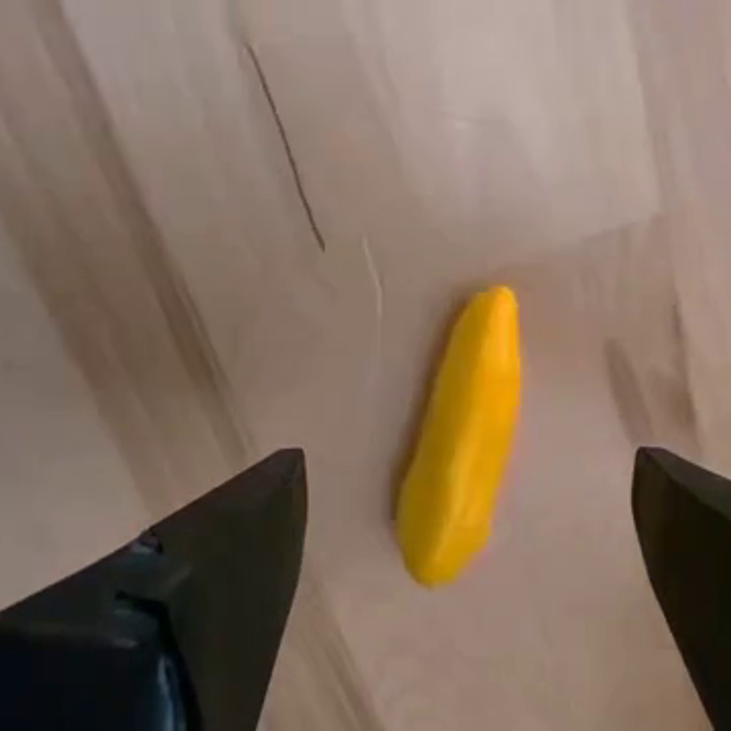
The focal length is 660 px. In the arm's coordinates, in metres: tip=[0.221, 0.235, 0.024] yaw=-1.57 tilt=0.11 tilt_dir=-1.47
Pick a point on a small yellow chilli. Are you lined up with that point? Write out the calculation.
Small yellow chilli: at (466, 439)
Spot straight below the gripper: (461, 414)
Gap right in the image ≈ 0.001 m
Gap up in the image ≈ -0.005 m
Image right, in the arm's axes = (cos(yaw), sin(yaw)) = (cos(-1.57), sin(-1.57)) = (0.001, -1.000)
Image up, in the arm's axes = (-sin(yaw), cos(yaw)) = (1.000, 0.001)
Move = gap right * image right + gap up * image up = 0.001 * (0.001, -1.000) + (-0.005) * (1.000, 0.001) = (-0.005, -0.001) m
Target = tip + move = (0.221, 0.235) + (-0.005, -0.001) = (0.216, 0.234) m
Distance to move = sqrt((-0.005)^2 + (-0.001)^2) = 0.005 m
Lined up (within 0.02 m)? 0.005 < 0.02, so yes
